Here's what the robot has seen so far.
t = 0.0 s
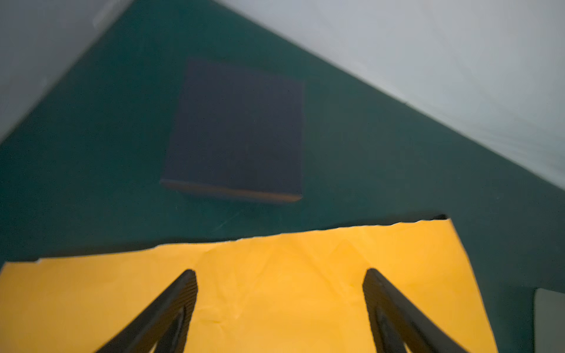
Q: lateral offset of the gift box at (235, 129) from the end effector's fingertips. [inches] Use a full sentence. In the left-right direction, the gift box at (235, 129) is displaced from the claw by 1.8 inches to the left.
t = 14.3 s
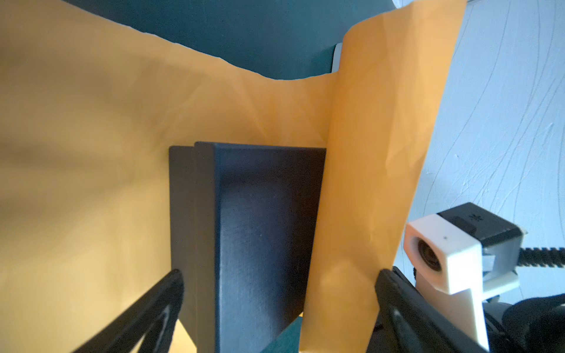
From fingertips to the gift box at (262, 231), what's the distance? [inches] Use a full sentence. The gap from the gripper tips to the gift box at (262, 231) is around 1.1 inches.
